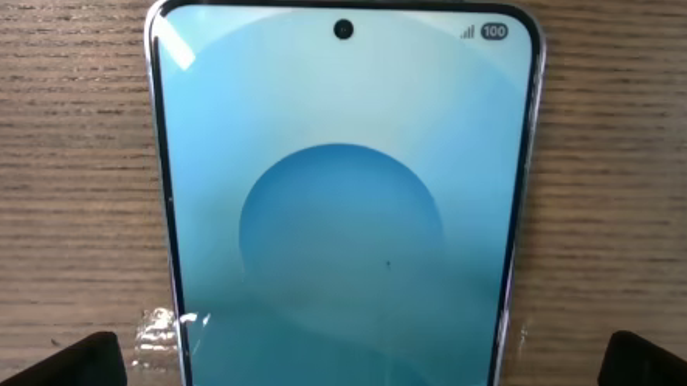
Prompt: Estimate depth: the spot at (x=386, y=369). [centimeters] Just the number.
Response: 11.9

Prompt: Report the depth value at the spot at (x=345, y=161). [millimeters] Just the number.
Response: 102

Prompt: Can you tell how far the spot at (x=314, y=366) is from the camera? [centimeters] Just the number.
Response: 11.9

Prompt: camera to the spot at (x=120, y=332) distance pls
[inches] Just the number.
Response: 4.8

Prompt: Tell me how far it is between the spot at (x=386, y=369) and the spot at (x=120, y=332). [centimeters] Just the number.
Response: 6.4

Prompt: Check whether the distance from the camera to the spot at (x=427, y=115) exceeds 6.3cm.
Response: Yep

